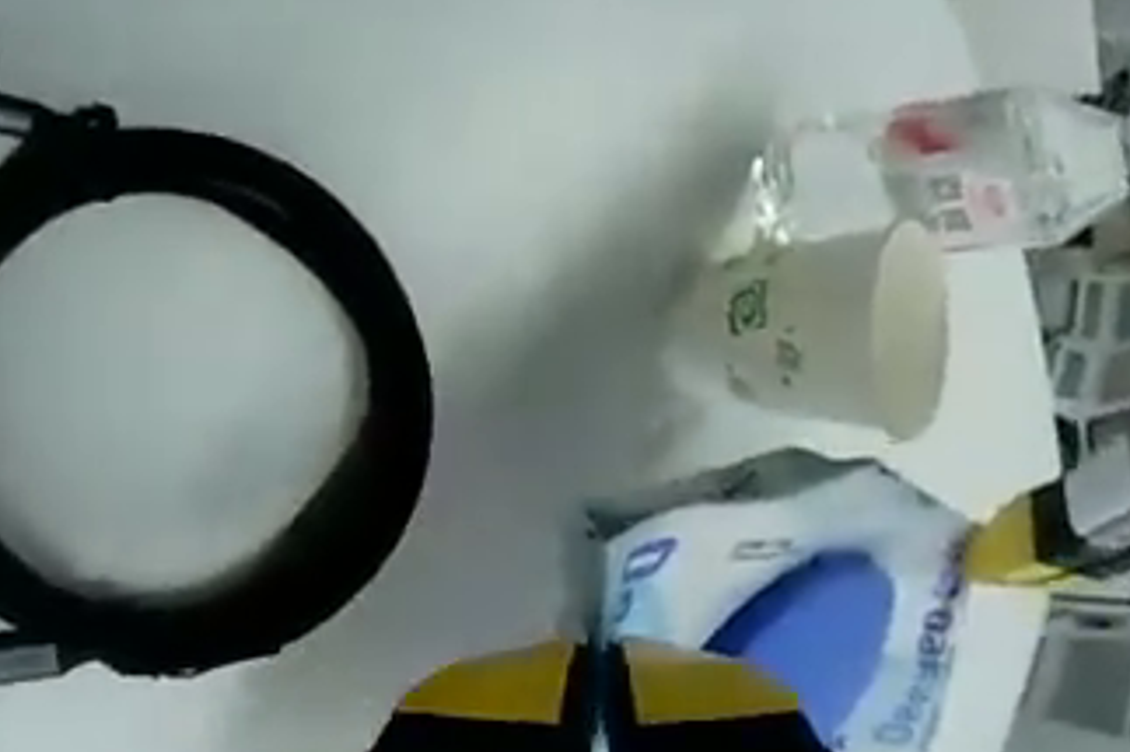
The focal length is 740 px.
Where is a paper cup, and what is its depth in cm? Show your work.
Location: (809, 327)
Endpoints: (811, 243), (811, 414)
Size in pixels = 414 - 243 = 171 px
Physical size ~ 5.4 cm
Distance from the camera = focal length * physical size / size in pixels = 740 * 5.4 / 171 = 23.4 cm
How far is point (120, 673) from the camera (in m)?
0.12
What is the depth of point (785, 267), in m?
0.23
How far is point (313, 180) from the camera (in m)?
0.16
